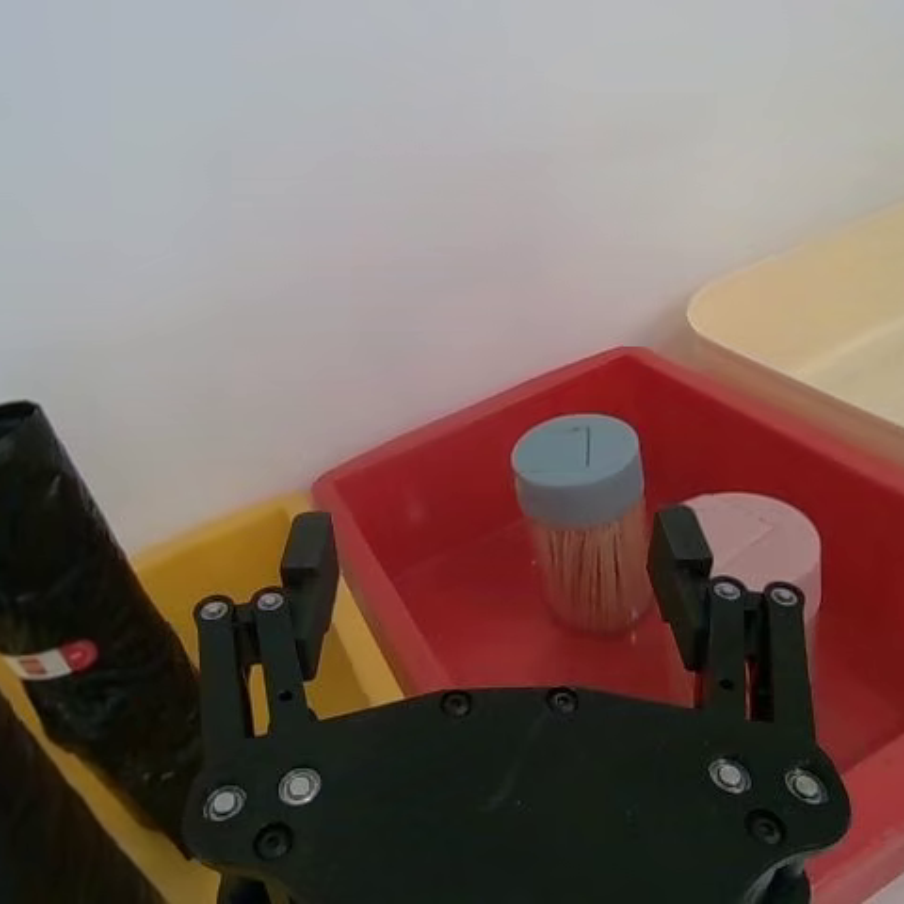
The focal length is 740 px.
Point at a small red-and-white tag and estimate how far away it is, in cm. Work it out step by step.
Location: (61, 656)
Opposite edges: (15, 672), (95, 653)
Size in pixels = √((95 - 15)² + (672 - 653)²) = 82 px
Actual size ≈ 2.5 cm
Depth = focal length · actual size / size in pixels = 740 · 2.5 / 82 = 22.6 cm
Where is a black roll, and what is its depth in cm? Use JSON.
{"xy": [31, 567], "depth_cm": 21.3}
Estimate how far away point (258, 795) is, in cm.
10.2
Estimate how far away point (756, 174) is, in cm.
41.6
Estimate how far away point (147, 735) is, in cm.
25.0
